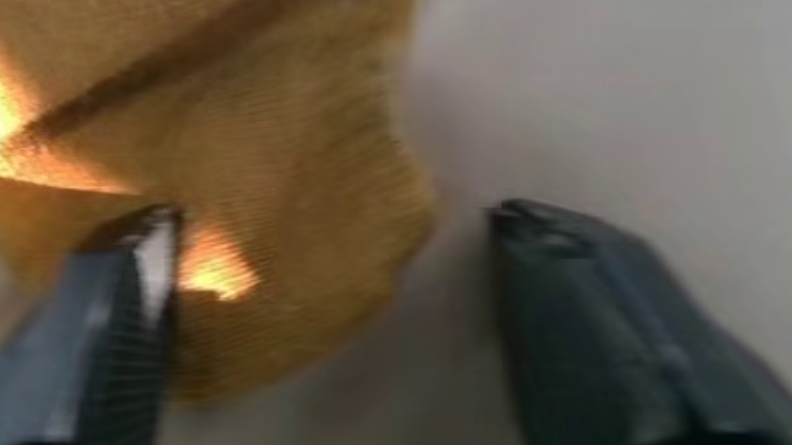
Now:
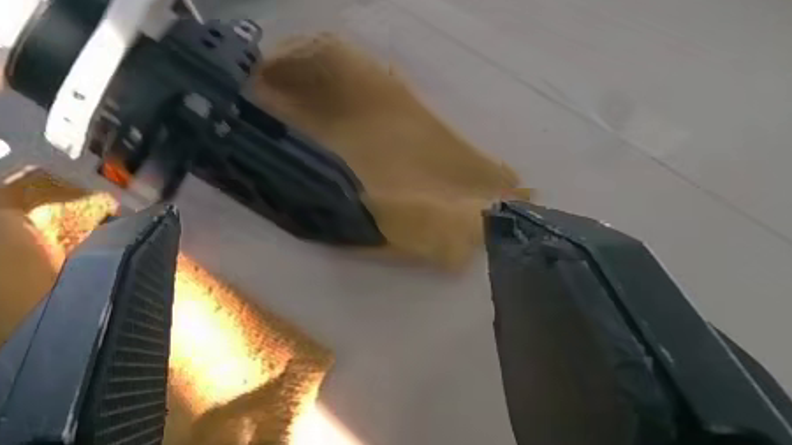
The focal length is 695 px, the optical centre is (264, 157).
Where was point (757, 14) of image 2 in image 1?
out of view
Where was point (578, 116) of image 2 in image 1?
out of view
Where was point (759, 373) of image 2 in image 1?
on the gripper
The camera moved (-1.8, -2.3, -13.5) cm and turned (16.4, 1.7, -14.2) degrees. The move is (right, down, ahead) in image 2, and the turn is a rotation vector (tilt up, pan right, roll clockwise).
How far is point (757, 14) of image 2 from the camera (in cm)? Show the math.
Match in image 1: out of view, so can't triangulate
Depth ≈ 39.9 cm
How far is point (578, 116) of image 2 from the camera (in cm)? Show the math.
Match in image 1: out of view, so can't triangulate
Depth ≈ 32.7 cm
